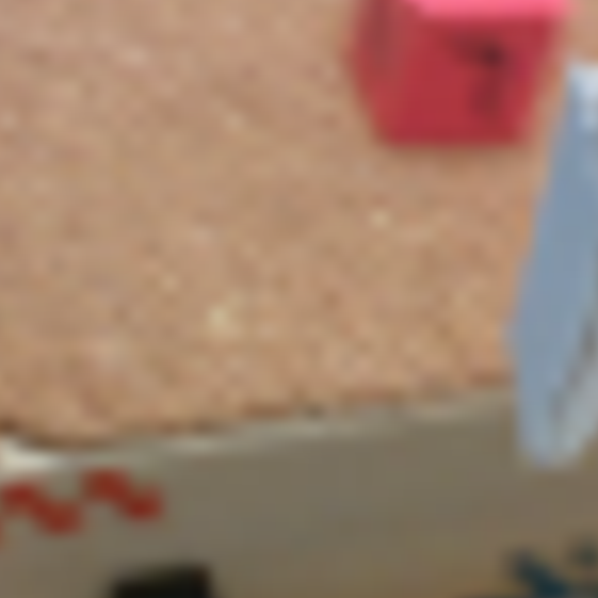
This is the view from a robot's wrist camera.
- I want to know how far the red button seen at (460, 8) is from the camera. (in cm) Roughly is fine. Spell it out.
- Thirty-six centimetres
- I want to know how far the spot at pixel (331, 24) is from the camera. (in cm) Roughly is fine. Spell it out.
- Forty-one centimetres
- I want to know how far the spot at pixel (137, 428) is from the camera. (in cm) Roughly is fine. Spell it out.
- Thirty-one centimetres
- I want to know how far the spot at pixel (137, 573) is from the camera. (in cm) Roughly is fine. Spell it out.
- Thirty-four centimetres
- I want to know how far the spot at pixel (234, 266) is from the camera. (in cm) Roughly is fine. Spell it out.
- Thirty-four centimetres
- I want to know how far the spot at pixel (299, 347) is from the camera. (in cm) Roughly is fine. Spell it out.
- Thirty-three centimetres
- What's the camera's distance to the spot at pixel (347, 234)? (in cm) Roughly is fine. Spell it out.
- Thirty-six centimetres
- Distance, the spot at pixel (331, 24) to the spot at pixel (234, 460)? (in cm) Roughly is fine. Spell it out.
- Thirteen centimetres
